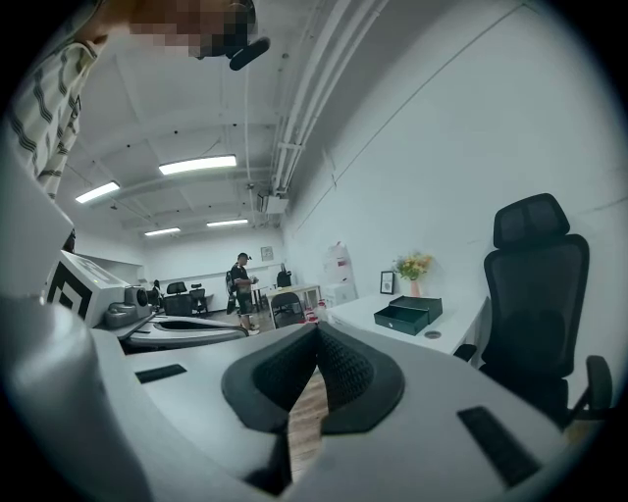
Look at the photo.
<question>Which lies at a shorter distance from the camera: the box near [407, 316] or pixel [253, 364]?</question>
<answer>pixel [253, 364]</answer>
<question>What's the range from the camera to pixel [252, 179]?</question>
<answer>3195 mm</answer>
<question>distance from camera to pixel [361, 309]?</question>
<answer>975 mm</answer>
